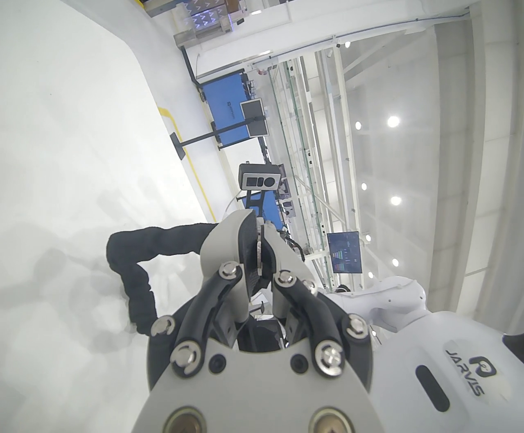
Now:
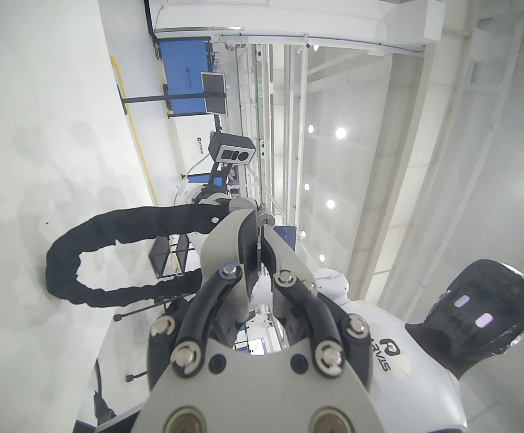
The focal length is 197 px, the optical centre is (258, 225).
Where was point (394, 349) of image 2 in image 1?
[488, 369]
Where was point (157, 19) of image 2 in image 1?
[196, 67]
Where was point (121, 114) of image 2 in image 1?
[175, 158]
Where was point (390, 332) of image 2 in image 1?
[483, 349]
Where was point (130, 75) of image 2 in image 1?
[183, 121]
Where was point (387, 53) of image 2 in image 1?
[428, 26]
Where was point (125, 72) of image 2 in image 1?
[179, 120]
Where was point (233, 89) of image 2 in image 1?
[272, 109]
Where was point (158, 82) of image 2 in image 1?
[206, 121]
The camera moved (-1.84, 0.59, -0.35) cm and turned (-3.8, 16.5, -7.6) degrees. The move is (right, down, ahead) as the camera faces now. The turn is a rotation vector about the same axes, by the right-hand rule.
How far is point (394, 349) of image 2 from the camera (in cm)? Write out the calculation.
Same point in image 1: (488, 369)
Lens distortion: too large to triangulate
Estimated depth ≈ 33.1 cm
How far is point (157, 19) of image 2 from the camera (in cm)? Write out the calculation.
Same point in image 1: (196, 67)
Lens distortion: too large to triangulate
Estimated depth ≈ 283.4 cm
